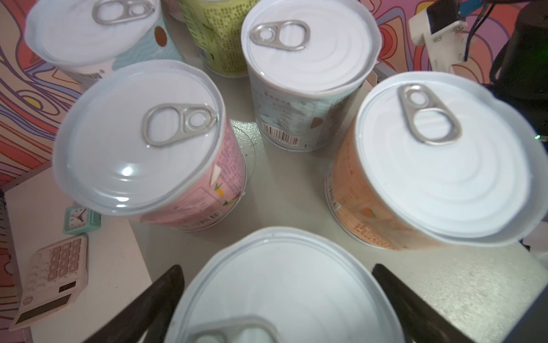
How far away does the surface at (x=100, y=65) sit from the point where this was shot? 10.4 centimetres
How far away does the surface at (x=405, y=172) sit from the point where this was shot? 7.9 centimetres
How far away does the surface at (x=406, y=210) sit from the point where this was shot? 7.4 centimetres
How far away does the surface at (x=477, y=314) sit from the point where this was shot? 11.2 centimetres
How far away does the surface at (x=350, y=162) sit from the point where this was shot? 9.1 centimetres
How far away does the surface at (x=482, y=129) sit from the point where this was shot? 8.6 centimetres
